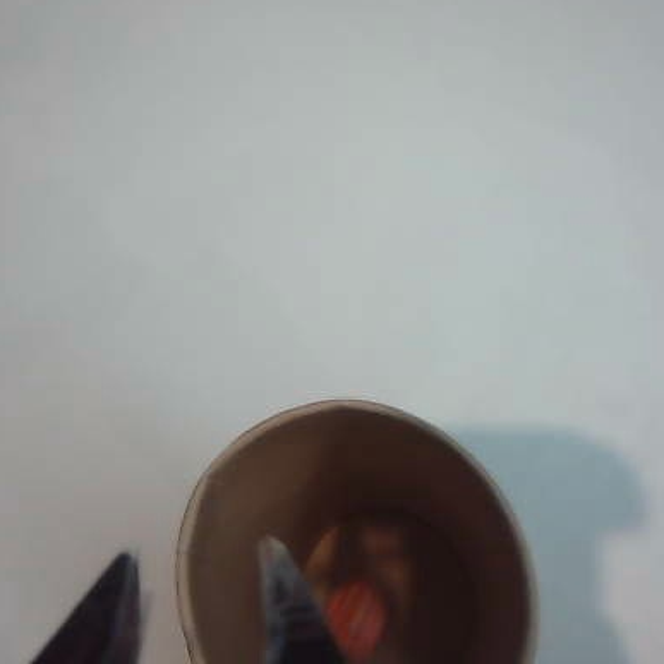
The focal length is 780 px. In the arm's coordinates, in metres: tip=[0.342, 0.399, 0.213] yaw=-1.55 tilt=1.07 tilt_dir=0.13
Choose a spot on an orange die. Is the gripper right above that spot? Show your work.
Orange die: pixel (356, 615)
Where the gripper would land: (362, 636)
Error right in the image: about -0.002 m
Error up in the image: about 0.005 m
Image right, in the arm's axes = (cos(yaw), sin(yaw)) = (cos(-1.55), sin(-1.55)) = (0.021, -1.000)
Image up, in the arm's axes = (-sin(yaw), cos(yaw)) = (1.000, 0.021)
Move = error right * image right + error up * image up = -0.002 * (0.021, -1.000) + 0.005 * (1.000, 0.021) = (0.005, 0.002) m
New position = tip + move = (0.342, 0.399) + (0.005, 0.002) = (0.347, 0.401) m
Distance to move = sqrt(0.005^2 + 0.002^2) = 0.005 m
Lined up (within 0.02 m)? 0.005 < 0.02, so yes
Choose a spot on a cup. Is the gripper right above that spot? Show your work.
Cup: pixel (474, 501)
Where the gripper would land: (362, 636)
Error right in the image: about 0.034 m
Error up in the image: about 0.023 m
Image right, in the arm's axes = (cos(yaw), sin(yaw)) = (cos(-1.55), sin(-1.55)) = (0.021, -1.000)
Image up, in the arm's axes = (-sin(yaw), cos(yaw)) = (1.000, 0.021)
Move = error right * image right + error up * image up = 0.034 * (0.021, -1.000) + 0.023 * (1.000, 0.021) = (0.024, -0.034) m
New position = tip + move = (0.342, 0.399) + (0.024, -0.034) = (0.366, 0.365) m
Distance to move = sqrt(0.024^2 + (-0.034)^2) = 0.042 m
Lined up (within 0.02 m)? 0.042 >= 0.02, so no
